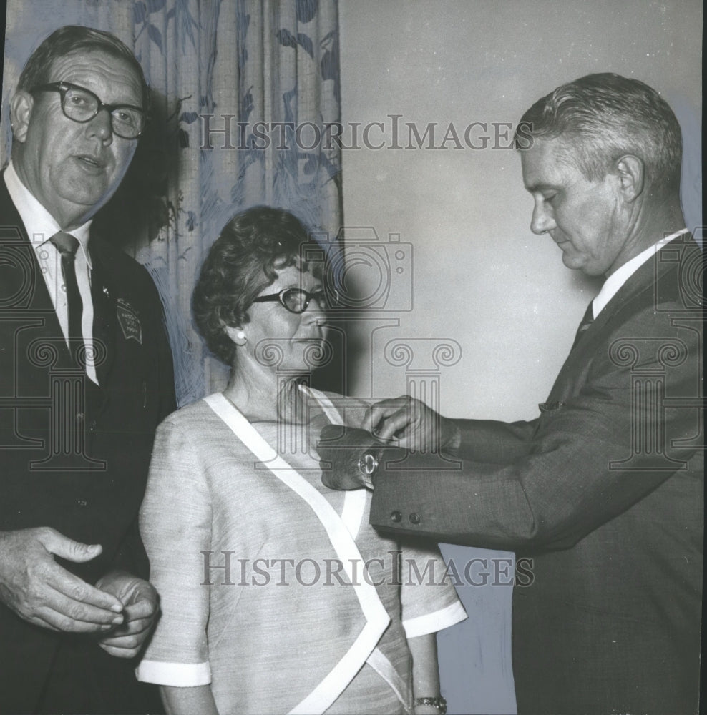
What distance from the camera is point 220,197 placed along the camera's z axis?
8.08 feet

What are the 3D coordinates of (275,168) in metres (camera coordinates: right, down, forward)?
(-0.23, -0.57, 2.49)

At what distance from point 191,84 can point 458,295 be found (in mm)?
1030

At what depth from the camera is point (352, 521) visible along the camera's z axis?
7.43 ft

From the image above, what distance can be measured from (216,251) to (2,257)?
0.62 meters

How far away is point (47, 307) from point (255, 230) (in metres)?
0.63

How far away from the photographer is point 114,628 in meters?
2.25

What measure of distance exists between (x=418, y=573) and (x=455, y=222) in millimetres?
1032

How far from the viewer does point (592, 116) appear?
2434mm

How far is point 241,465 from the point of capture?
7.29ft

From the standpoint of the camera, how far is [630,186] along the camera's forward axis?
7.86 ft

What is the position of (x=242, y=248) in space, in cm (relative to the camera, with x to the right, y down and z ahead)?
(-32, -31, 238)

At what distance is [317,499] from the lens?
7.40 feet

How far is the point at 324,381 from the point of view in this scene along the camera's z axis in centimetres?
238

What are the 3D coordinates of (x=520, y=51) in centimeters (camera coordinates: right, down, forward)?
(51, -93, 254)

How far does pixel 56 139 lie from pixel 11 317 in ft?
1.75

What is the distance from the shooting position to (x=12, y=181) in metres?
2.42

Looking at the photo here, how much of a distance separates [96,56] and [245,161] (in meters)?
0.53
